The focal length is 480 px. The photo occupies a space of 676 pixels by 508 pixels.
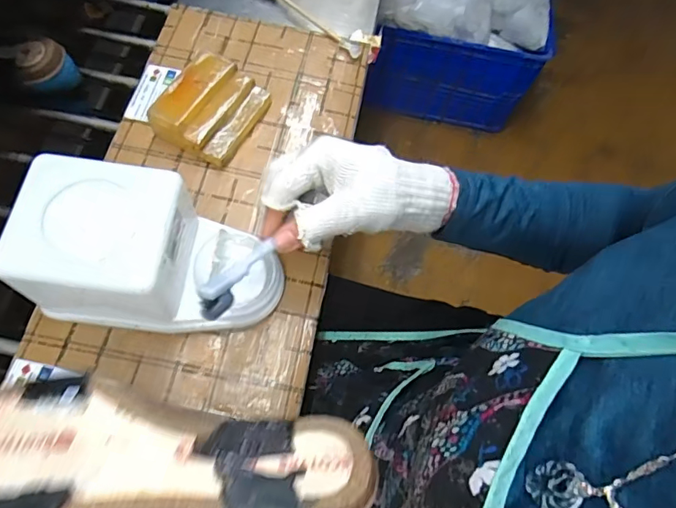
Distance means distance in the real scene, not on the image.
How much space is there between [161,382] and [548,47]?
4.437 ft

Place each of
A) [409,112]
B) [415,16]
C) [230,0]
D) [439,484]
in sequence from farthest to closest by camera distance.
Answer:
[409,112]
[415,16]
[230,0]
[439,484]

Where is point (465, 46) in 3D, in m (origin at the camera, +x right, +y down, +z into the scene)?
(0.335, -0.544, 1.270)

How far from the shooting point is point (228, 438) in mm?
262

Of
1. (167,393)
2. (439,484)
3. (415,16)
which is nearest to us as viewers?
(439,484)

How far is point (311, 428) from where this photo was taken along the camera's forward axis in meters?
0.274

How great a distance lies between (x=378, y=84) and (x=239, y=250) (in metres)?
1.155

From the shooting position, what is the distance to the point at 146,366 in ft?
1.289

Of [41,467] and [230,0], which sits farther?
[230,0]

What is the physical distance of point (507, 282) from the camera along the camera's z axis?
1.909ft

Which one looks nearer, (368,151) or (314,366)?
(368,151)

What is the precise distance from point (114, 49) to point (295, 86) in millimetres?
268

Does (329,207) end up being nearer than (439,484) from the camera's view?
No

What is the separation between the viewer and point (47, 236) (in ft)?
1.046

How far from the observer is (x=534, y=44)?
4.375 feet

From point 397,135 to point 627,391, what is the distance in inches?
53.69

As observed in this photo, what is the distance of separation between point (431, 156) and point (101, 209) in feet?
4.334

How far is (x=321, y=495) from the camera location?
24.7 cm

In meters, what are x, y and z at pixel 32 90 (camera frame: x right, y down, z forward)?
(-0.339, -0.182, 0.521)

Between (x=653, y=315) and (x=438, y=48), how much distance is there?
1.226 meters

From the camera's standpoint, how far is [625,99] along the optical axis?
1.740m

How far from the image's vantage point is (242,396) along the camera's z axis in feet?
1.290

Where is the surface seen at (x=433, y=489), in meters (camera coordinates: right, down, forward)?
(0.042, 0.105, 0.221)
